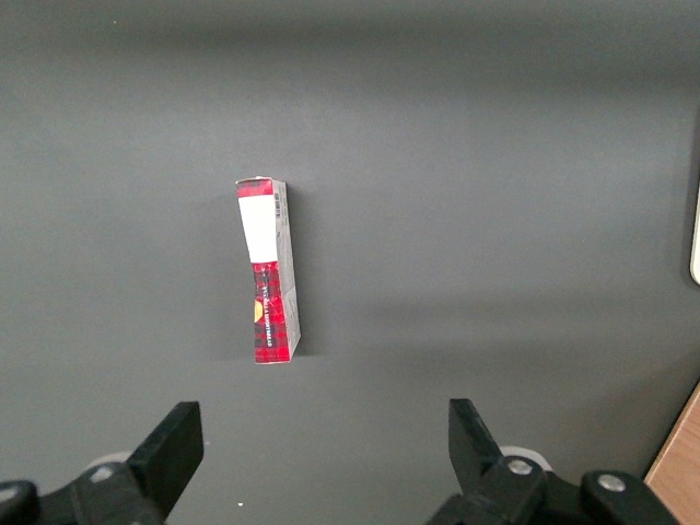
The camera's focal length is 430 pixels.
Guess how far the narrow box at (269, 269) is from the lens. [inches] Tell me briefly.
Along the camera's viewing axis, the narrow box at (269, 269) is 18.5 inches out.
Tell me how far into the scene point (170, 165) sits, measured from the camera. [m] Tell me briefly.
From the lens, point (170, 165) is about 0.519 metres away.
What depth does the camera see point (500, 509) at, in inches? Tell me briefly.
The camera sees point (500, 509) at a depth of 3.2 inches.
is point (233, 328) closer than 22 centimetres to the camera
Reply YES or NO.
NO
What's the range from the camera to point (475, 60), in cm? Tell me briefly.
The camera is separated from point (475, 60) by 49.7 centimetres.
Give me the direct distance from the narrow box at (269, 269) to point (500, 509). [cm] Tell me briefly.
The Euclidean distance from the narrow box at (269, 269) to point (500, 509) measures 40.9 centimetres.
